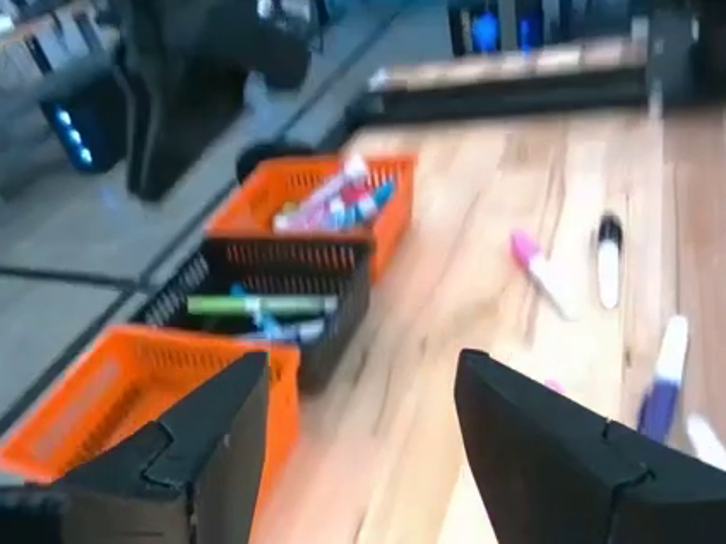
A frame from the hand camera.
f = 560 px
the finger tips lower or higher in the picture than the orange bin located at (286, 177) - lower
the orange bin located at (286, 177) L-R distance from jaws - 3.9 cm to the left
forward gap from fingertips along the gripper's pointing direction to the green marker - 30.5 cm
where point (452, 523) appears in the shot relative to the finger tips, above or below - below
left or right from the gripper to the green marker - left
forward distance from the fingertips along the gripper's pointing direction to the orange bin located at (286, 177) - 42.8 cm
